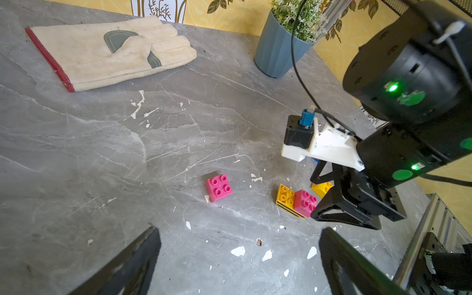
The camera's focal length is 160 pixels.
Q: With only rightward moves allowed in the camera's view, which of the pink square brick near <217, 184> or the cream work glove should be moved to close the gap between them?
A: the cream work glove
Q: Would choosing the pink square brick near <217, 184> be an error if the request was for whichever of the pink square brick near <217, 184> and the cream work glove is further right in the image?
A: no
